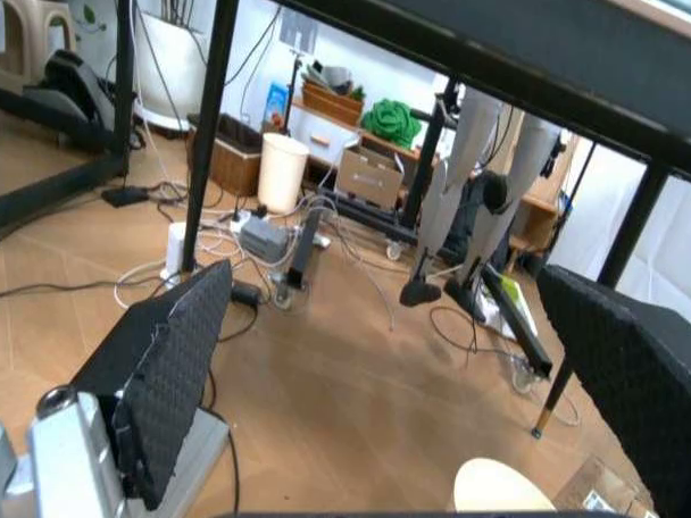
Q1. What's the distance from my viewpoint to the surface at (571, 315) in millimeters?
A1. 102 mm

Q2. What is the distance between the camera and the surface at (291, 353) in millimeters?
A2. 1176 mm

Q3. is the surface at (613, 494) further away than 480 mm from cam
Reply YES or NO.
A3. YES

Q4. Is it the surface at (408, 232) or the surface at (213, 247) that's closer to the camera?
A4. the surface at (213, 247)

